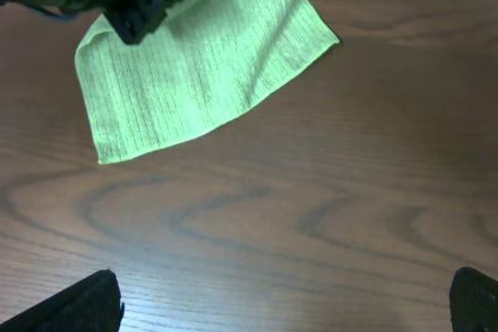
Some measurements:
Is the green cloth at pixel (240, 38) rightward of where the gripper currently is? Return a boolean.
false
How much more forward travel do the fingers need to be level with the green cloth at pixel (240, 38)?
Around 0.351 m to go.
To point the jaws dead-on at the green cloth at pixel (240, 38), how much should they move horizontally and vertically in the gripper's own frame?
You'd move 0.046 m left and 0.037 m up.
